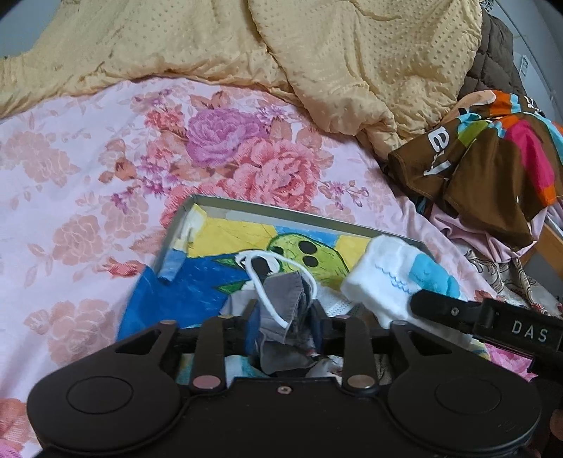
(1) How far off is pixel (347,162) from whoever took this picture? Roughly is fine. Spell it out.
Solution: forty-seven centimetres
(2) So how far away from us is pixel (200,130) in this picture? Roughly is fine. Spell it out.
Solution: thirty-six centimetres
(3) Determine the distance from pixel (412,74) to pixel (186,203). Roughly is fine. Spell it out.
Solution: fifty-nine centimetres
